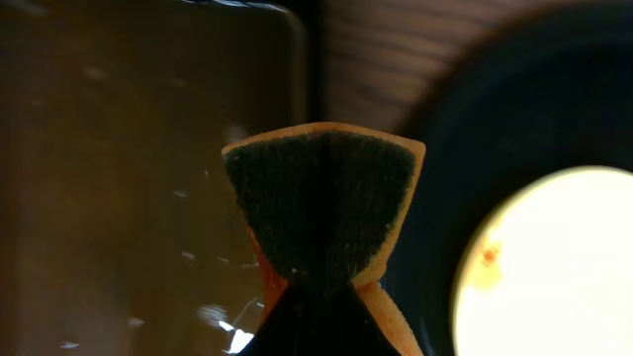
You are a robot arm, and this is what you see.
Input: i need the depth for the surface at (267, 237)
I need it in centimetres. No need to be exact. Use a full sentence.
Output: The z-distance from the camera to the surface at (267, 237) is 9 cm.
Input: Say whether the surface at (550, 124) is located less than 30 cm from the camera that shot this.
Output: yes
Input: When you look at this picture and think about how far things are from the camera, which would you say is nearer, the surface at (110, 197) or the surface at (293, 178)? Use a full sentence.
Output: The surface at (110, 197) and the surface at (293, 178) differ in depth, and the closer of them is the surface at (293, 178).
Input: Work out how far the surface at (175, 65) is from the camera's viewpoint. I need it in centimetres. No need to be exact. Use a full sentence.
Output: From the lens, the surface at (175, 65) is about 18 cm away.
Input: What's the distance from my viewpoint to the surface at (94, 300)? I need it in centimetres. No need to be exact. Use a full sentence.
Output: The z-distance from the camera to the surface at (94, 300) is 18 cm.
Input: Find out if the surface at (10, 100) is farther than 30 cm from the camera
Output: no
